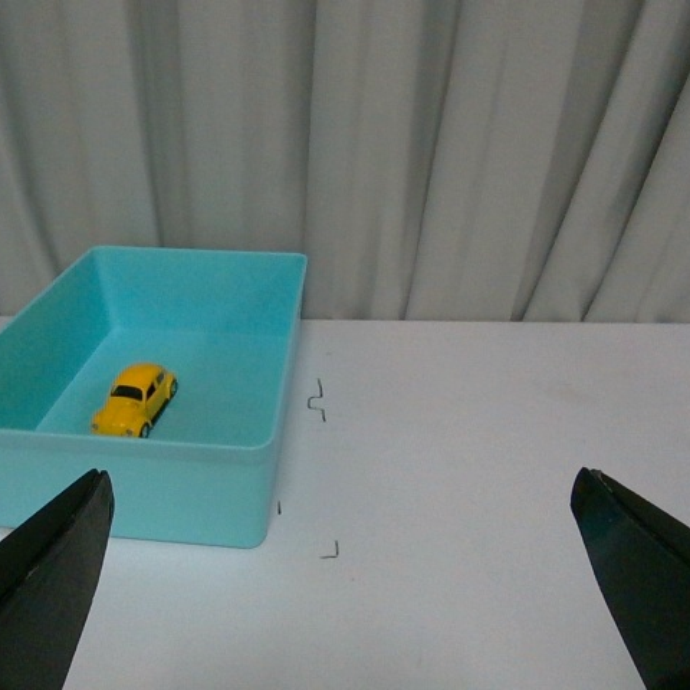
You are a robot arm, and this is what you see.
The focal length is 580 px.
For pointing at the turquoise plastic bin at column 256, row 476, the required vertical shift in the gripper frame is down.
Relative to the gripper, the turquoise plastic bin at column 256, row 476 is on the left.
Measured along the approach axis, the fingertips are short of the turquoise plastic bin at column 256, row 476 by 0.195 m.
